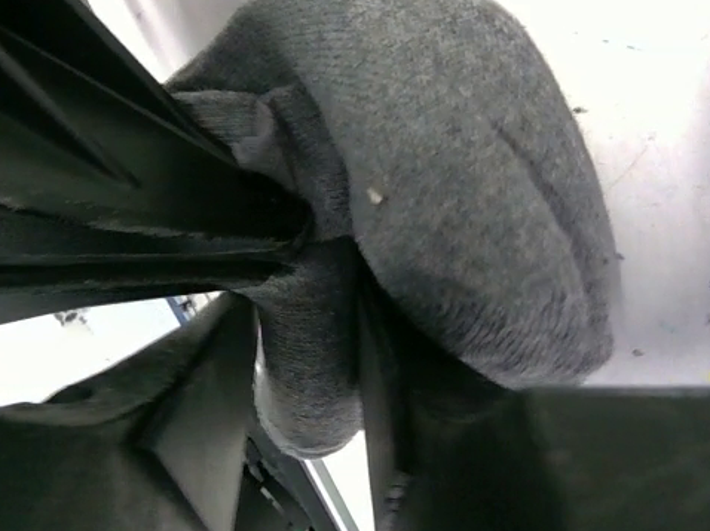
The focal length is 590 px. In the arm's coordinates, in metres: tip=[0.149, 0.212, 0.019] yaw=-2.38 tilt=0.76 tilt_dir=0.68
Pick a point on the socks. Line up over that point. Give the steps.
Socks: pixel (480, 190)
Going straight down, the gripper lands at: (341, 259)
Gap right in the image ≈ 0.040 m
Gap up in the image ≈ 0.060 m
Image right, in the arm's axes = (cos(yaw), sin(yaw)) = (cos(-2.38), sin(-2.38)) = (-0.724, -0.690)
Image up, in the arm's axes = (-sin(yaw), cos(yaw)) = (0.690, -0.724)
Move = gap right × image right + gap up × image up = 0.040 × (-0.724, -0.690) + 0.060 × (0.690, -0.724) = (0.012, -0.071) m
New position = tip + move = (0.149, 0.212) + (0.012, -0.071) = (0.161, 0.141) m
Length of the move = √(0.012² + (-0.071)²) = 0.072 m
Lined up to begin with (within 0.02 m)? 0.072 ≥ 0.02, so no
